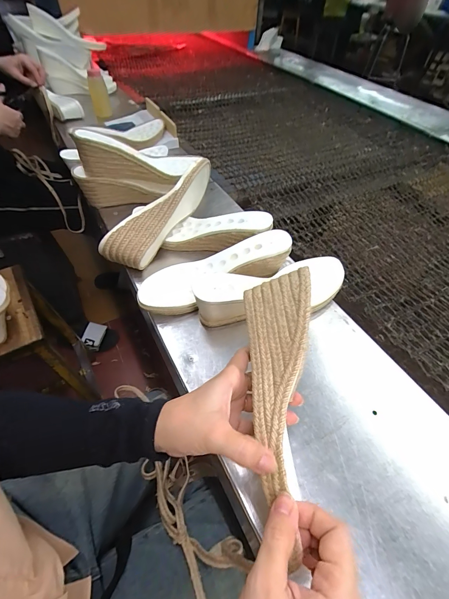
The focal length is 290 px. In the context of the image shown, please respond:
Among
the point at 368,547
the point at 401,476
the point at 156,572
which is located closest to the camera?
the point at 368,547

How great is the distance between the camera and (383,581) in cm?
25.2

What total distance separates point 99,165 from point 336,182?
0.55m

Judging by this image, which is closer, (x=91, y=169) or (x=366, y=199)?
(x=91, y=169)

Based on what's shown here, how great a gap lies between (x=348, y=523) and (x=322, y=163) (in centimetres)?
79.7

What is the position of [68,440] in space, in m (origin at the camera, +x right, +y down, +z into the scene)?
(-0.136, 0.123, 0.253)

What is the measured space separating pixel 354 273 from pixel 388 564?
1.349 feet

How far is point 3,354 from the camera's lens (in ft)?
1.94

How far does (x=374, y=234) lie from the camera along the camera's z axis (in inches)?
24.29

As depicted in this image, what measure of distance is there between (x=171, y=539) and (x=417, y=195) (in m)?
0.86

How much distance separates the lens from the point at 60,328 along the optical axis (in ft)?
3.20

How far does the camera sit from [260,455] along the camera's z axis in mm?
213

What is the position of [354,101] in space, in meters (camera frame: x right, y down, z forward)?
(0.488, -0.741, 1.087)

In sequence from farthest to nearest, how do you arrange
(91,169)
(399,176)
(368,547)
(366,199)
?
(399,176) > (366,199) > (91,169) > (368,547)

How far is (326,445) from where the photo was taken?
32.0cm

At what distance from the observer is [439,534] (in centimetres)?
27.4

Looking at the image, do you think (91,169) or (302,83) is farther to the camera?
(302,83)

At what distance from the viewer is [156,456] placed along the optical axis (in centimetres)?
25.8

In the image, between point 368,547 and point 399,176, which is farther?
point 399,176

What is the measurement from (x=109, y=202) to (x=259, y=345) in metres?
0.47

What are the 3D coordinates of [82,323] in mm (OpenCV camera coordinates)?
(-614, 103, 1252)

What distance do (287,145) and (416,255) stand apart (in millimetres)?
509

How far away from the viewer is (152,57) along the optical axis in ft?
3.80
